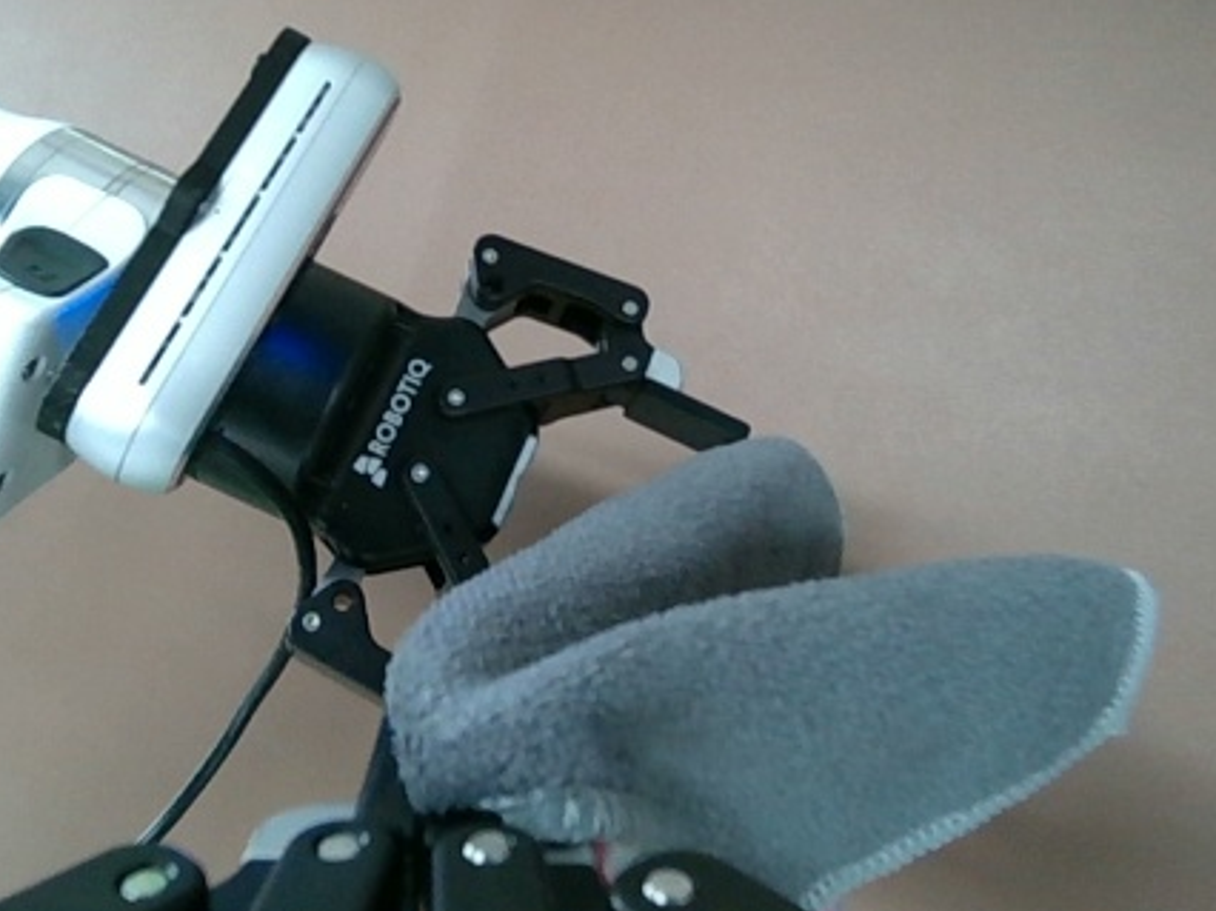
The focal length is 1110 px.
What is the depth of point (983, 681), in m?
0.163
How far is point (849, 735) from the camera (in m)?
0.159
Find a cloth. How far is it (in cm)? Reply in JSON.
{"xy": [800, 661], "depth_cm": 15.8}
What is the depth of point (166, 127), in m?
0.809
